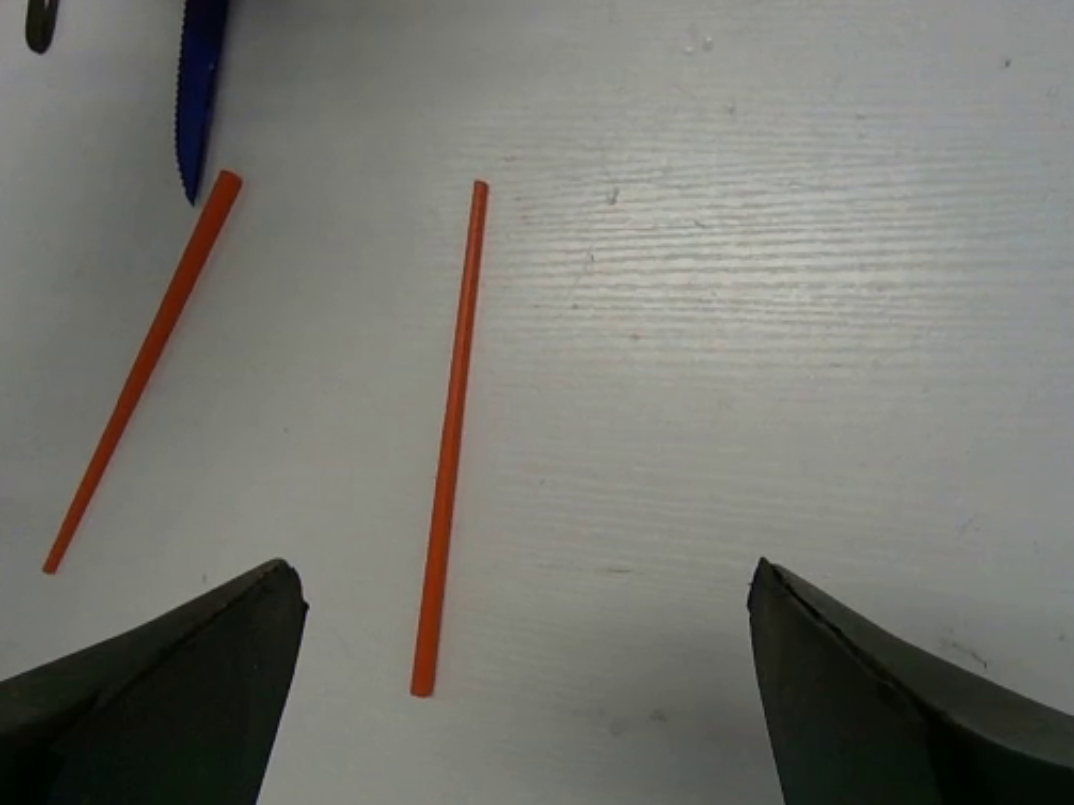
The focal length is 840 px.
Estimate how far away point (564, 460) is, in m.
0.294
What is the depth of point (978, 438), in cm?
25.7
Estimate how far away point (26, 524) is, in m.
0.362
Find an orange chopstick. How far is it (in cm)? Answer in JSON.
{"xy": [225, 188], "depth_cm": 32.2}
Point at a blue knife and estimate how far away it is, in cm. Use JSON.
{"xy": [201, 97], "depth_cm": 32.1}
